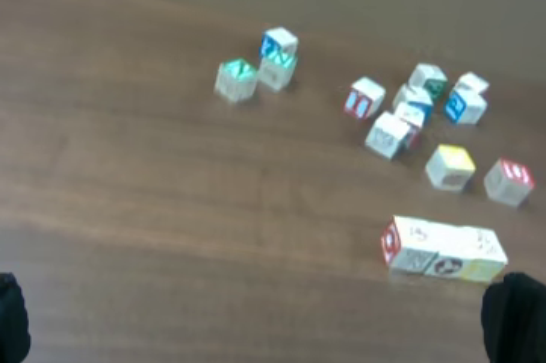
The pale wooden cube at pixel (508, 180) sits 0.439 meters from the gripper's fingertips.
